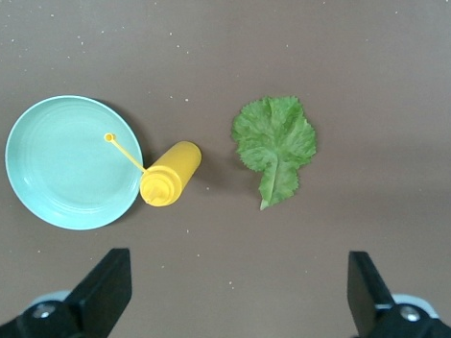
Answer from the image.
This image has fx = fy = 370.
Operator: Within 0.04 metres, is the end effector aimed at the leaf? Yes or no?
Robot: Yes
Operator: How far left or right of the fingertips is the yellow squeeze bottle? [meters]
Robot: 0.097 metres left
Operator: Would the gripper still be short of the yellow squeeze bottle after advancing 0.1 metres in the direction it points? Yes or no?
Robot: Yes
